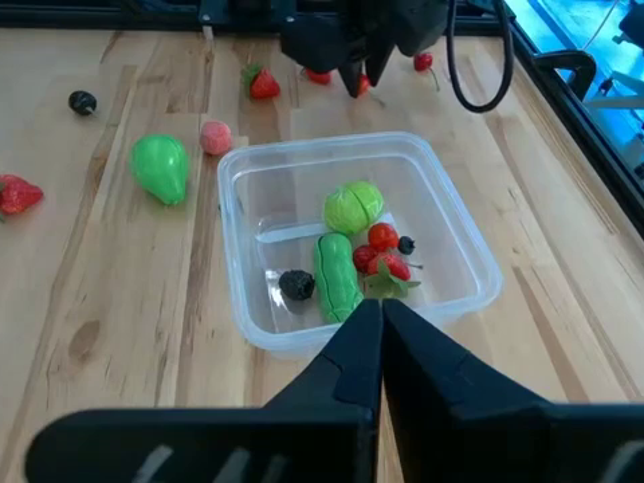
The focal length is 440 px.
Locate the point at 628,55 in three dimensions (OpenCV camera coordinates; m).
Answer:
(1.688, -1.025, 2.303)

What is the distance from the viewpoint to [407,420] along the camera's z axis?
3.09 inches

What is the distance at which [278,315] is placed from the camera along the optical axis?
33.0cm

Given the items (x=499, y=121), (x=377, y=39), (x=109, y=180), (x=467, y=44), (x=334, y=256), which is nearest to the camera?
(x=334, y=256)

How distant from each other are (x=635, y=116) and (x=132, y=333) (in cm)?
257.4

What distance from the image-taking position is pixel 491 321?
0.334m

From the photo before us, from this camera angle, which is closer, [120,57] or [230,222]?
[230,222]

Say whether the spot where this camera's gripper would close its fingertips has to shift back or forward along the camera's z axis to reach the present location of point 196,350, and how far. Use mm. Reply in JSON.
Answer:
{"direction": "forward", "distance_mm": 202}

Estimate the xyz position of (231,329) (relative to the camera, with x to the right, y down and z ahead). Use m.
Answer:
(-0.065, 0.064, 0.321)

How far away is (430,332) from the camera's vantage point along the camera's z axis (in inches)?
3.33

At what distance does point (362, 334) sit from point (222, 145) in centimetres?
37.5

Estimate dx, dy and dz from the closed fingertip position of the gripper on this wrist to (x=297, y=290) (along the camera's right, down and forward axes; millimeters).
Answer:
(-34, 17, 215)

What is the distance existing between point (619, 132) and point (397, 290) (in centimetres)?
225.4

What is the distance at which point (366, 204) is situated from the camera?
1.170 ft

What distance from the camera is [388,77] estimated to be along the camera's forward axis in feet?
1.779

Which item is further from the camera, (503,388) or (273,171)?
(273,171)

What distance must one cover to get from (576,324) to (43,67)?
61.1 cm

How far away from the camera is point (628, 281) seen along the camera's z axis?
1.198 ft

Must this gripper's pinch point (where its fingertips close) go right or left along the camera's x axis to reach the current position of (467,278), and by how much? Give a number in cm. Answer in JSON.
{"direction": "right", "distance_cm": 8.9}

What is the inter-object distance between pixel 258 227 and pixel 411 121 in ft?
0.741

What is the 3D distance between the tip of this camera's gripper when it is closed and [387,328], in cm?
2.0

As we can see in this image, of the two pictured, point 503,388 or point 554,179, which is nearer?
point 503,388

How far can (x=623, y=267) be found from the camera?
1.227 feet

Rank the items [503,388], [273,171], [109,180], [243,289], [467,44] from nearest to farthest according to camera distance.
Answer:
1. [503,388]
2. [243,289]
3. [273,171]
4. [109,180]
5. [467,44]

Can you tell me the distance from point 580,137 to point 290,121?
1.077 feet

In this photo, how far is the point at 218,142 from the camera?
0.422m

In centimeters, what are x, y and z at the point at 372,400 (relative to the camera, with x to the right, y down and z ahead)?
(0.7, 2.2, 6.0)
